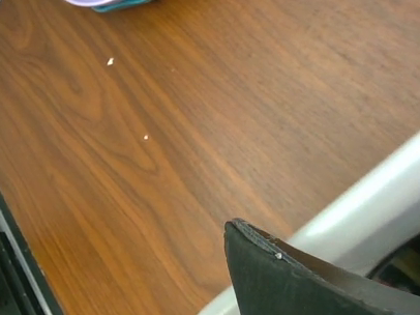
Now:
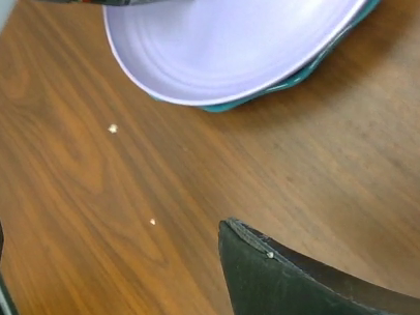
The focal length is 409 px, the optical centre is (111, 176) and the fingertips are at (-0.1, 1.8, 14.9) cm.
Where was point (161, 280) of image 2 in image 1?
[154, 186]
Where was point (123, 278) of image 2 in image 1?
[120, 191]
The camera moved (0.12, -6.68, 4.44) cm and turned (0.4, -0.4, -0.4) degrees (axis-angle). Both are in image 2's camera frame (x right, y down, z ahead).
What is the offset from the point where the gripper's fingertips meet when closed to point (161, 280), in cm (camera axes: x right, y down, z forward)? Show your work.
In image 1: (154, 186)
Lens distortion: small
With the camera's turn undone = (154, 186) rotated by (-0.4, 0.4, 0.4) degrees = (157, 189)
Parallax in y = 189 - 280 = -91 px
Pixels from centre = 189 - 176 = 13 px
Depth = (focal length * move down - pixels from centre * move ahead) / parallax = (409 * (-6.68) - 13 * 4.44) / (-91) = (-2732.12 - 57.72) / (-91) = -2789.84 / (-91) = 30.7 cm
Right of the camera = (x - centre x) * depth / focal length = (161 - 111) * 30.7 / 409 = 3.8 cm
Down from the camera = (y - centre y) * depth / focal length = (280 - 176) * 30.7 / 409 = 7.8 cm
Offset = (right, down, depth) - fingertips = (3.8, 7.8, 30.7) - (-0.1, 1.8, 14.9) = (3.9, 6.0, 15.8) cm
Between the fingers? no
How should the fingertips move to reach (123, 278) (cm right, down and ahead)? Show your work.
In image 1: (120, 191)
Lens distortion: small
With the camera's turn undone = (120, 191) rotated by (-0.4, 0.4, 0.4) degrees = (123, 194)
Parallax in y = 194 - 278 = -84 px
Pixels from centre = 194 - 176 = 18 px
Depth = (focal length * move down - pixels from centre * move ahead) / parallax = (409 * (-6.68) - 18 * 4.44) / (-84) = (-2732.12 - 79.92) / (-84) = -2812.04 / (-84) = 33.5 cm
Right of the camera = (x - centre x) * depth / focal length = (123 - 111) * 33.5 / 409 = 1.0 cm
Down from the camera = (y - centre y) * depth / focal length = (278 - 176) * 33.5 / 409 = 8.4 cm
Offset = (right, down, depth) - fingertips = (1.0, 8.4, 33.5) - (-0.1, 1.8, 14.9) = (1.1, 6.6, 18.6) cm
Between the fingers? no
